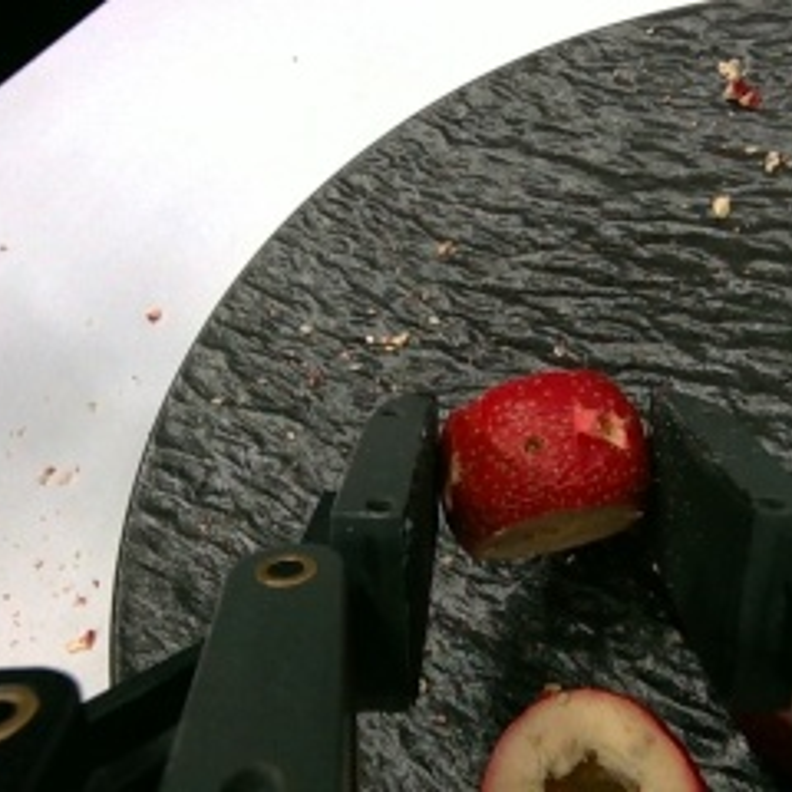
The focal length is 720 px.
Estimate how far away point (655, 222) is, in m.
0.149
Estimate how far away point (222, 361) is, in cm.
16.1
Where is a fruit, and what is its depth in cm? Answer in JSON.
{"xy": [542, 453], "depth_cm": 8.9}
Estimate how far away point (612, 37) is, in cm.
16.9
